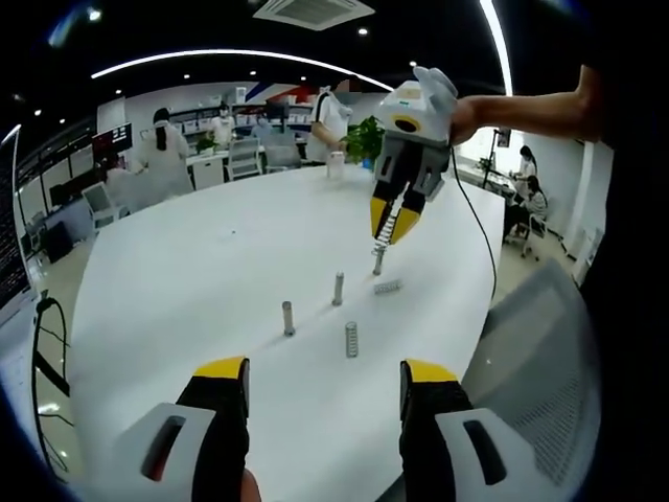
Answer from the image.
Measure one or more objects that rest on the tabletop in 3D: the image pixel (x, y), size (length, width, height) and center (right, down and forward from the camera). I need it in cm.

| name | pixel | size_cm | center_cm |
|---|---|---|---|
| metal bolt | [286, 305] | [1.2, 0.8, 5.8] | [-5.9, 9.2, 27.1] |

